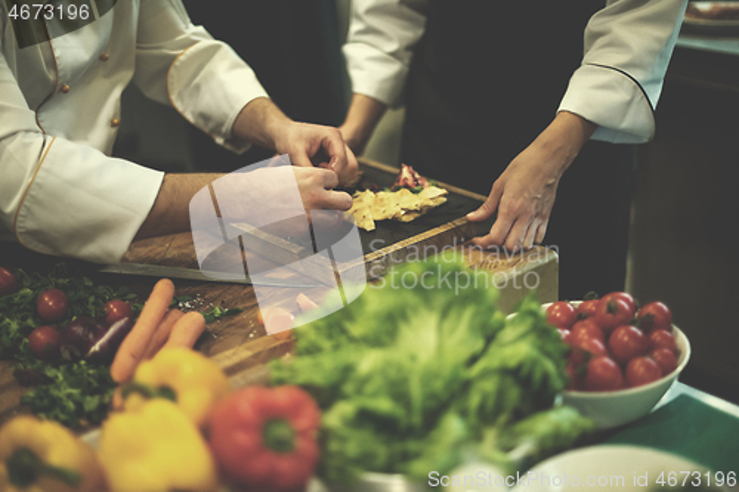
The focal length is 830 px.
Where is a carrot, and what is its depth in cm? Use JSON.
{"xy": [142, 331], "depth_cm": 87.4}
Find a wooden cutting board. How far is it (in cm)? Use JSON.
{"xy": [371, 243], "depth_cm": 107.8}
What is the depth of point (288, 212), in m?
1.05
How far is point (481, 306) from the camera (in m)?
0.67
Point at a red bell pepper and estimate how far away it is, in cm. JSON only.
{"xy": [266, 438], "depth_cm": 59.2}
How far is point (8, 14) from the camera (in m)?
0.97
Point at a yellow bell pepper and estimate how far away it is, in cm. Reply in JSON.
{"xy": [178, 383], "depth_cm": 64.8}
